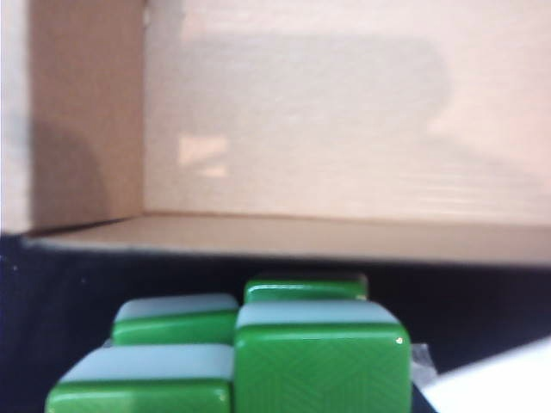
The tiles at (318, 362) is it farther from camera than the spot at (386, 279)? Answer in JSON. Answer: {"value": false}
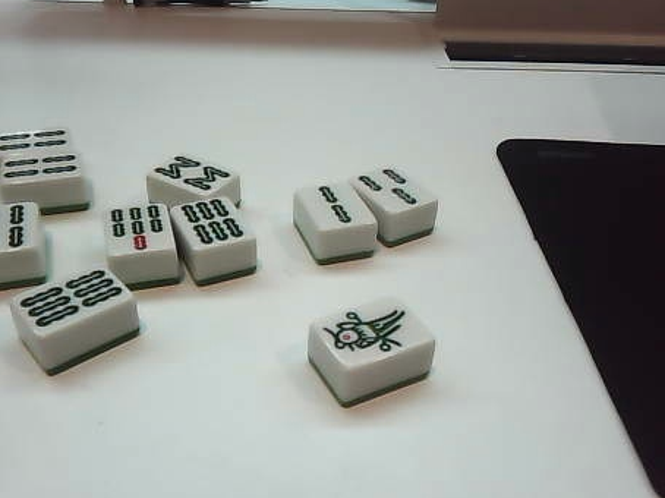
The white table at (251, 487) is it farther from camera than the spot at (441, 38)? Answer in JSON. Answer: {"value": false}
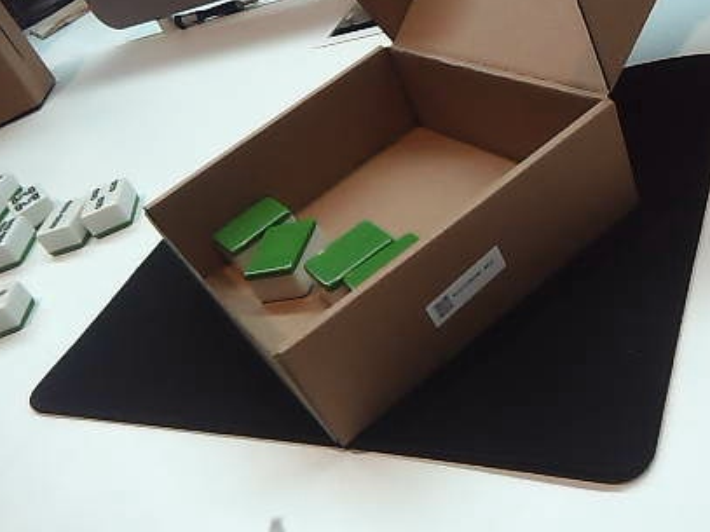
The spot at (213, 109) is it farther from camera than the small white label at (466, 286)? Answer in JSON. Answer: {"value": true}
